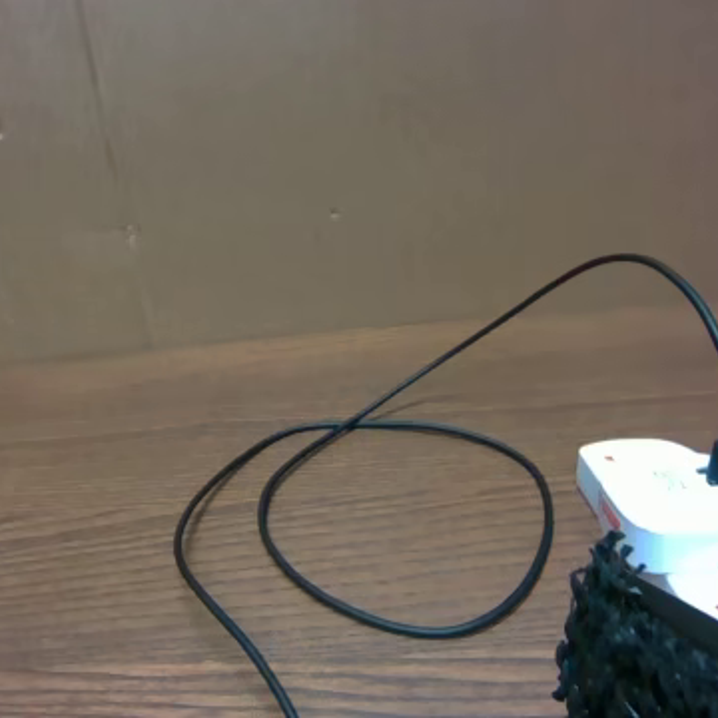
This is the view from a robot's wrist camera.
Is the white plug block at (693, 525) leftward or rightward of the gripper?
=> right
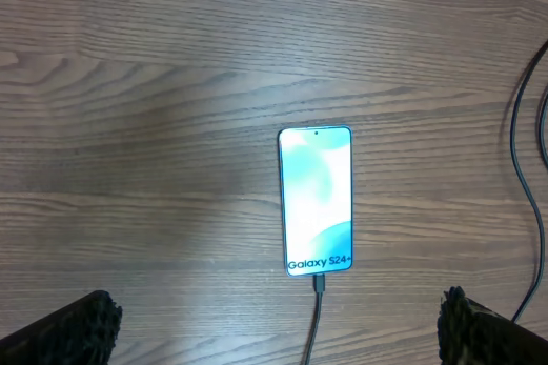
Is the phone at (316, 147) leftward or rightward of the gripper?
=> right
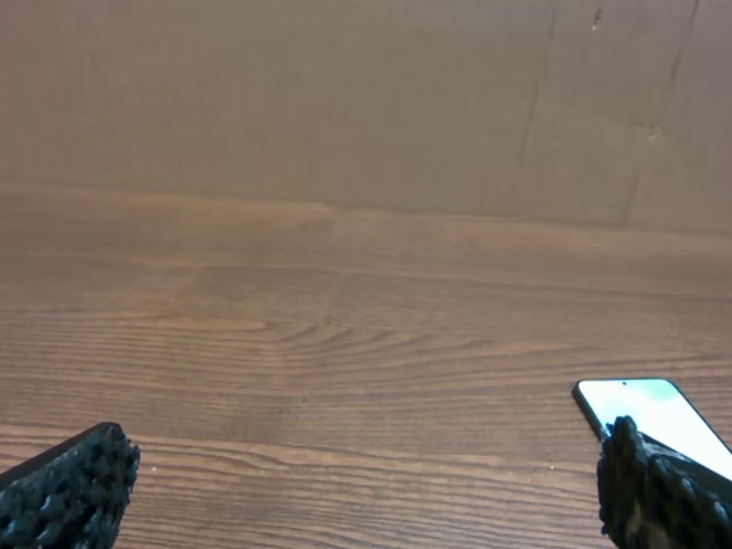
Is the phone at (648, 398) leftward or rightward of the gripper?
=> right
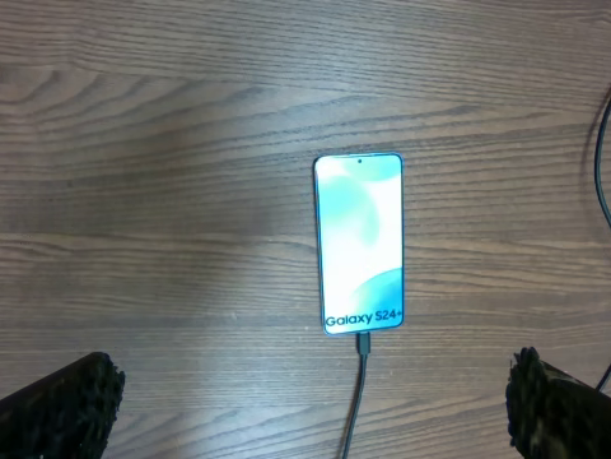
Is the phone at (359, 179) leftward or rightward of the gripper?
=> right
